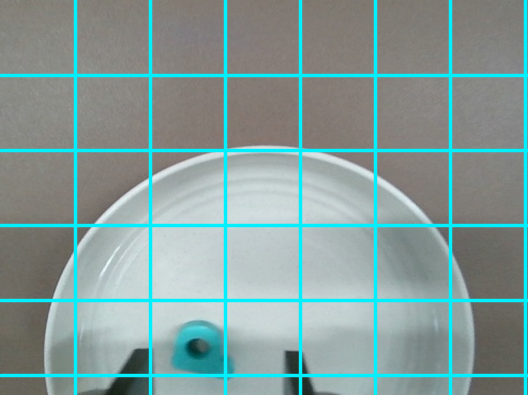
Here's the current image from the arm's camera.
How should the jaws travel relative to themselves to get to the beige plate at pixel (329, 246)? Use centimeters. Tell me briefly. The move is 5.1 centimeters right, 4.6 centimeters up and 3.8 centimeters forward.
